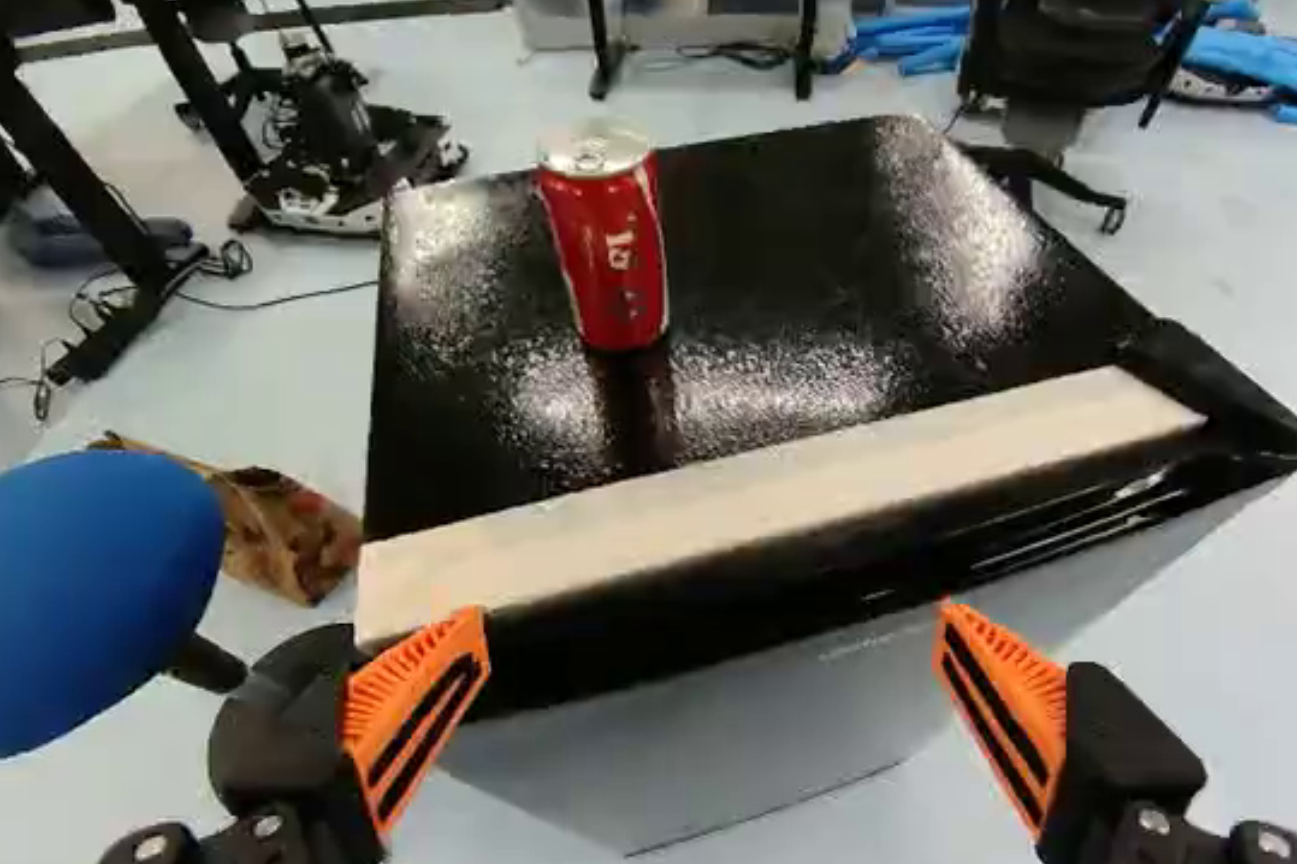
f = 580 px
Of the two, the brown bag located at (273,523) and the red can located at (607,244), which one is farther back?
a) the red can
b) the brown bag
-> b
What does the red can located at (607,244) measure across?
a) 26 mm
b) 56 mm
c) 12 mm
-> b
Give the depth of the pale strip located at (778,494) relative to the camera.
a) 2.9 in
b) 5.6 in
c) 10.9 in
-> c
